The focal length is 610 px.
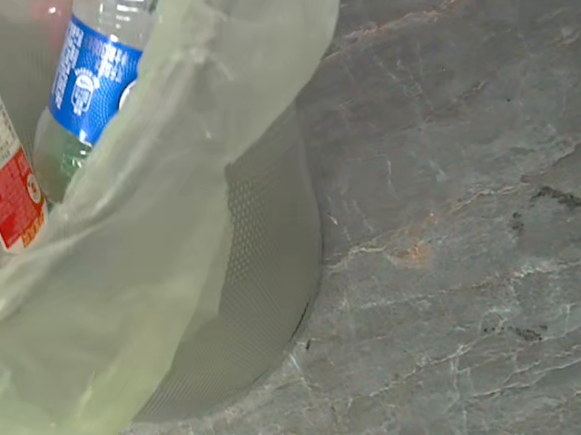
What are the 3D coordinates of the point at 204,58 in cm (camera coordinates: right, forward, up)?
(-1.8, 12.7, 3.1)

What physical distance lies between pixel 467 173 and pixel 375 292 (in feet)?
0.274

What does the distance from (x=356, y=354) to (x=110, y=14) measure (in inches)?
9.32

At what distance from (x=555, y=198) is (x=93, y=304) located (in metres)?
0.323

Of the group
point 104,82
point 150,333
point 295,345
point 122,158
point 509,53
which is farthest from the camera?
point 509,53

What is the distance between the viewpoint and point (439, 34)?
1.450 feet

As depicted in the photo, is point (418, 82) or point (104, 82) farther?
point (418, 82)

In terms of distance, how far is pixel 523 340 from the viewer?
37.5 cm

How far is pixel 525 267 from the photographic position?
0.387 m

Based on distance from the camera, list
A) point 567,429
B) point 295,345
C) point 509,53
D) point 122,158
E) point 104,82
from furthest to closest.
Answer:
point 509,53 > point 295,345 > point 567,429 > point 104,82 > point 122,158

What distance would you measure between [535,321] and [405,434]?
0.086 meters

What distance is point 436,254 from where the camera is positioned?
1.301 ft

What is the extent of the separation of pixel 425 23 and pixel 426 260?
0.150m

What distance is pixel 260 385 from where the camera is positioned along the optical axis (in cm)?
38.5

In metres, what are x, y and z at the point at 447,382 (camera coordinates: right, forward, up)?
(0.076, 0.373, -0.084)

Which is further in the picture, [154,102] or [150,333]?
[150,333]

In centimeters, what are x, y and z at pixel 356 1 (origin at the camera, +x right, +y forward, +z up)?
(3.8, 46.3, 14.0)

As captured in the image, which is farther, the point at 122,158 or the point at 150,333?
the point at 150,333

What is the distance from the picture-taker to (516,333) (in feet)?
1.235

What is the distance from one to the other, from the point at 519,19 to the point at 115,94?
0.940 feet

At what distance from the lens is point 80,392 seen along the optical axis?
137mm

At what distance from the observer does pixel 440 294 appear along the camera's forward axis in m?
0.388

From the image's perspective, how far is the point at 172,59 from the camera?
0.126 metres
